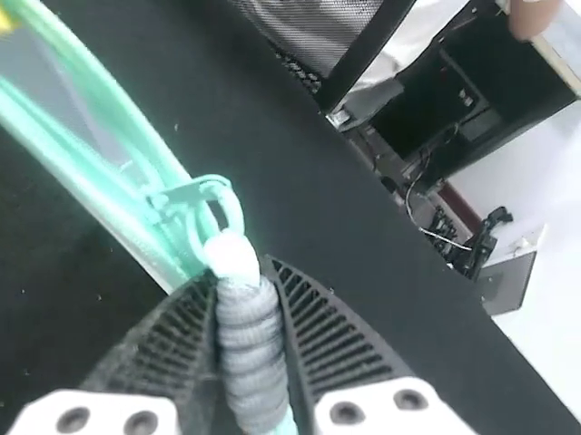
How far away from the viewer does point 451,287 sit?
47.4 cm

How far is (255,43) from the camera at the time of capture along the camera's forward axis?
49.9cm

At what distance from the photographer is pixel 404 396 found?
0.260 ft

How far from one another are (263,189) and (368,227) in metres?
0.128

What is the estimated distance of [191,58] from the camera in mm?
437

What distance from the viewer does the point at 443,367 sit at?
0.416m

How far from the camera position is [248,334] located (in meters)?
0.109

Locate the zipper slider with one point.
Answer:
(196, 207)

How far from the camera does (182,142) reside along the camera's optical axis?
1.252 ft

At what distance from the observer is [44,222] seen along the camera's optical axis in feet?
0.968

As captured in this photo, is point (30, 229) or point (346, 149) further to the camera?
point (346, 149)

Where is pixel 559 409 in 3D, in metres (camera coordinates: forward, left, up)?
(0.467, -0.313, -0.226)

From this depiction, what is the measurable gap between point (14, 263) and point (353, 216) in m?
0.310

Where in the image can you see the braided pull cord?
[242,318]

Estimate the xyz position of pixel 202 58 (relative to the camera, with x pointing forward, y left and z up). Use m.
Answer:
(0.445, 0.089, 0.164)

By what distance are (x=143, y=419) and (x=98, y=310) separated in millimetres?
239

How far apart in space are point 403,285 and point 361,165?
0.148 metres

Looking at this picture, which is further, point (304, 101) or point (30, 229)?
point (304, 101)
